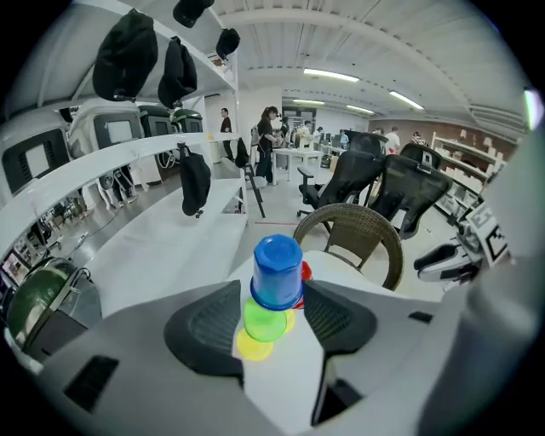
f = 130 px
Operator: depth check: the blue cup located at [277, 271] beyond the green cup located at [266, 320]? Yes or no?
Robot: no
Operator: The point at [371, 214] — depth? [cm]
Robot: around 57.5 centimetres
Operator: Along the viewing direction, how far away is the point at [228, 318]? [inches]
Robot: around 2.9 inches
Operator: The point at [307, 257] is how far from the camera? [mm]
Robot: around 711 millimetres
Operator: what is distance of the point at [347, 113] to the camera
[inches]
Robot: around 159.5 inches
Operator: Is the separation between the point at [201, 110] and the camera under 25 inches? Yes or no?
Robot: no
